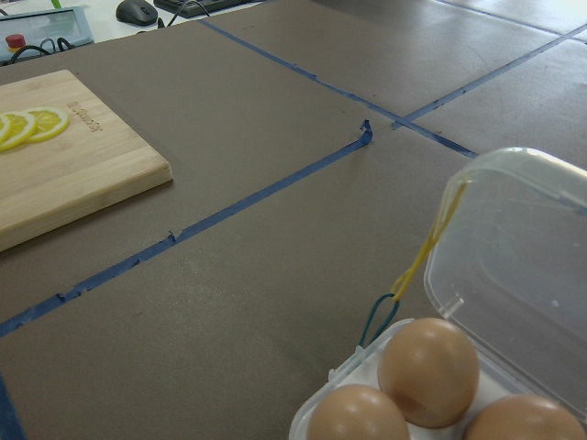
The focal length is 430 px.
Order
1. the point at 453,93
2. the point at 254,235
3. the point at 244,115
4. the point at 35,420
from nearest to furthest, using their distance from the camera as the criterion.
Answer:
1. the point at 35,420
2. the point at 254,235
3. the point at 244,115
4. the point at 453,93

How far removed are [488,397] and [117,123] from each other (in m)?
0.37

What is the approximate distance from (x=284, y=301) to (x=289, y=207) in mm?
91

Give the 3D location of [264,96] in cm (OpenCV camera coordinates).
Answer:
(-3.3, -14.1, 47.9)

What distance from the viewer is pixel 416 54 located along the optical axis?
1.896ft

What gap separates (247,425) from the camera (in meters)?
0.22

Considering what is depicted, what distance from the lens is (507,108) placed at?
18.52 inches

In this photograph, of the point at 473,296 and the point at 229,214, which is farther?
the point at 229,214

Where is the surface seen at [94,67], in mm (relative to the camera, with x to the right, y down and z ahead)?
(-247, -192, 528)

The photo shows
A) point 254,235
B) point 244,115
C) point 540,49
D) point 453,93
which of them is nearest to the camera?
point 254,235

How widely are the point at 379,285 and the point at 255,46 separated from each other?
17.02 inches

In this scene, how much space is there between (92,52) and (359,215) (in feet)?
1.47

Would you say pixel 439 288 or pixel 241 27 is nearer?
pixel 439 288

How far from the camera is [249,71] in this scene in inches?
20.69

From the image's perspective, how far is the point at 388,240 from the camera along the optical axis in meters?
0.32

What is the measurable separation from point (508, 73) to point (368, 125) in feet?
0.83

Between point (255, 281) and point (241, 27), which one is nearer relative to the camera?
point (255, 281)

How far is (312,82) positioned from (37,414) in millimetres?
424

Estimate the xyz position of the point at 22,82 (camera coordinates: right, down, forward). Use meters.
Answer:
(-0.292, -0.150, 0.457)

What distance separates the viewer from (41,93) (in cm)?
43.8

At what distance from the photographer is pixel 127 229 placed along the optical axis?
318 mm

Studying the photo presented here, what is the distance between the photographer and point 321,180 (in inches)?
14.49

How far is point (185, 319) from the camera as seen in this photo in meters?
0.26
